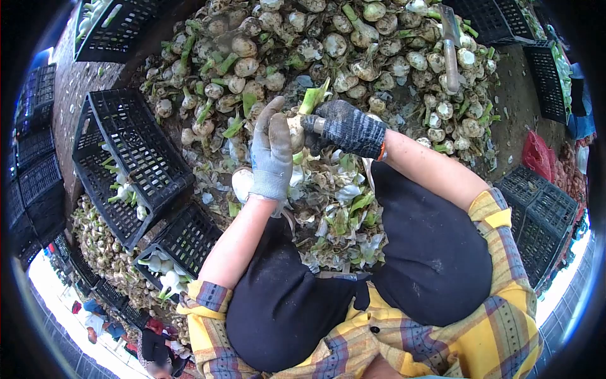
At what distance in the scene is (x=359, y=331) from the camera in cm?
18.3

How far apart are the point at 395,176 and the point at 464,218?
149mm

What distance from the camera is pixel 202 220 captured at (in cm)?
58.3

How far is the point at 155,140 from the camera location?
47.0cm

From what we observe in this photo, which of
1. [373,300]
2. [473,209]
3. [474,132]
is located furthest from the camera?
[474,132]

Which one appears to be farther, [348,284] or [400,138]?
[348,284]

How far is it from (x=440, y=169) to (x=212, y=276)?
340mm

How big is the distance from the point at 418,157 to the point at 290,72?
371mm

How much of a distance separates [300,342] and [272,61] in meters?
0.526

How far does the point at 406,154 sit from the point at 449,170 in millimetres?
68

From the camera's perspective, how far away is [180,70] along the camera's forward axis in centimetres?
36.8

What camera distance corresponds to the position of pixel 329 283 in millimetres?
319

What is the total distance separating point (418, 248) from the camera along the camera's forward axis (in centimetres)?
18.3

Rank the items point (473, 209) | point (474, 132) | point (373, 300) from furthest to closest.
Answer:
point (474, 132), point (373, 300), point (473, 209)

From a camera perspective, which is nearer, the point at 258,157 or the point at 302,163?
the point at 258,157

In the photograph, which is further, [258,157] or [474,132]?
[474,132]

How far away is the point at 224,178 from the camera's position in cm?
54.5

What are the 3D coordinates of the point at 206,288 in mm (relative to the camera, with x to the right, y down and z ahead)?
(-127, 131, 205)

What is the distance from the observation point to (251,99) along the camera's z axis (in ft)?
1.371

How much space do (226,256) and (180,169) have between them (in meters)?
0.419

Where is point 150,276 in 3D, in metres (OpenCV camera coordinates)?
(-0.587, 0.341, 0.508)

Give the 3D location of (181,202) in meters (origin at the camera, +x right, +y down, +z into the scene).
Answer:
(-0.434, 0.052, 0.589)

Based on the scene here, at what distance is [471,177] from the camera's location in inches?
7.83
